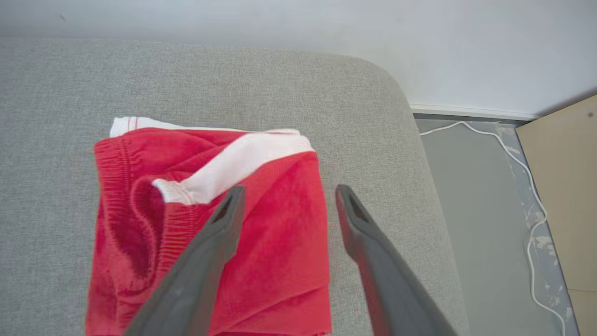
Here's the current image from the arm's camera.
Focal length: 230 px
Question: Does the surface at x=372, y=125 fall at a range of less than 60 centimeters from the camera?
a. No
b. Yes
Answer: b

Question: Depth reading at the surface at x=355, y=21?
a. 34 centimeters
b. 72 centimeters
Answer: a

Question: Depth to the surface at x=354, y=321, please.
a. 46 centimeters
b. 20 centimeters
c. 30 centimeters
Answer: b

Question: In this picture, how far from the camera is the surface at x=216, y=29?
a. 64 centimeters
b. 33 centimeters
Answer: b

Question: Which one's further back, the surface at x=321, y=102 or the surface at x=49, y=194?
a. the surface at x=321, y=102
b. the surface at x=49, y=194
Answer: a

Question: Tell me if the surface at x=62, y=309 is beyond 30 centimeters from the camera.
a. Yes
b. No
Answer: b

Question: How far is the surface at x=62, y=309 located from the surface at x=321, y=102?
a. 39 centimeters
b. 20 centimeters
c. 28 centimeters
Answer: c

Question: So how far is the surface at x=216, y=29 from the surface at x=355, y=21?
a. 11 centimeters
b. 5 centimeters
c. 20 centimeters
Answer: c

